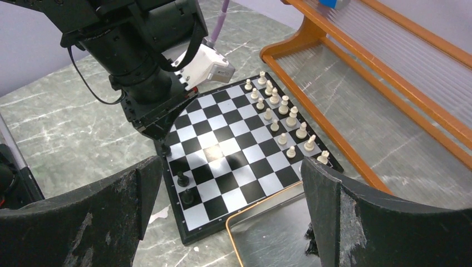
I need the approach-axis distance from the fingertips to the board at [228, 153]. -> 16.8 centimeters
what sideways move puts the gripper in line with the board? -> left 1.6 centimeters
